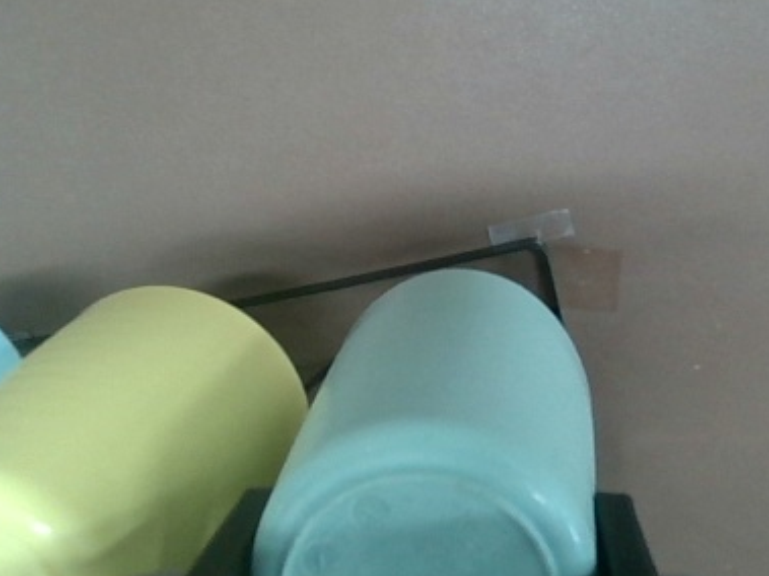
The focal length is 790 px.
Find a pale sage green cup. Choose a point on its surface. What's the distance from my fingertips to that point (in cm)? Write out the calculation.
Where the fingertips would meet: pixel (442, 530), depth ≈ 16.4 cm
Pale sage green cup: pixel (437, 518), depth ≈ 12.0 cm
Ahead = object depth - fingertip depth = 12.0 - 16.4 = -4.4 cm
Right of the fingertips ≈ 0.2 cm
Down from the fingertips ≈ -1.8 cm
Straight-line distance = √(ahead² + right² + down²) = √((-4.4)² + 0.2² + (-1.8)²) = 4.8 cm
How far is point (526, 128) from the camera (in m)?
0.280
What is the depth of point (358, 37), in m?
0.276
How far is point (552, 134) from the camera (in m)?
0.280
